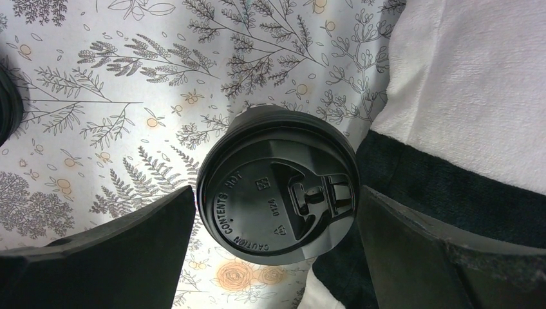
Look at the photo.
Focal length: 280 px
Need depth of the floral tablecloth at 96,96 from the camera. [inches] 9.2 in
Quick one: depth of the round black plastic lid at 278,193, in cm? 13.8 cm
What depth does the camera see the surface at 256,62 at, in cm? 23.2 cm
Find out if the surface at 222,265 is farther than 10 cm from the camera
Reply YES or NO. YES
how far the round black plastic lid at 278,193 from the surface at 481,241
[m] 0.083 m
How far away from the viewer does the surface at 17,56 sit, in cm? 22.0 cm
